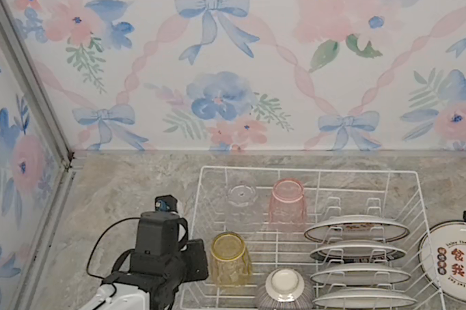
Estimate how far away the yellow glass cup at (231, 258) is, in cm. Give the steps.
Edge pixels: (231, 229), (231, 286)
Real size ≈ 10.5 cm
Size in pixels = 286 - 229 = 57 px
Focal length ≈ 510 px
Distance = focal length × real size / size in pixels = 510 × 10.5 / 57 = 93.9 cm
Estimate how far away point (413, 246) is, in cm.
98.6
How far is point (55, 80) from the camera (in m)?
1.105
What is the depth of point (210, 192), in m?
1.159
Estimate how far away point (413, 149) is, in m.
1.263
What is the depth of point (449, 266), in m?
1.030
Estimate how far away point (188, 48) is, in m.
1.048
